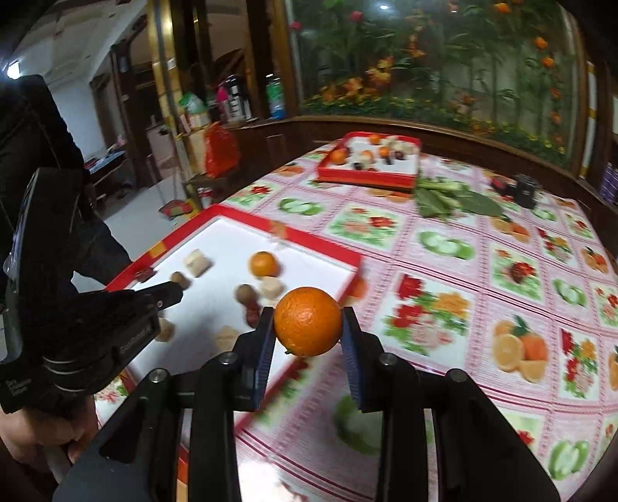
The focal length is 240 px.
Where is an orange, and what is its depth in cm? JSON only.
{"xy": [307, 321], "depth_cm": 10.0}
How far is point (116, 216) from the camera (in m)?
2.38
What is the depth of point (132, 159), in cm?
270.3
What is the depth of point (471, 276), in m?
0.24
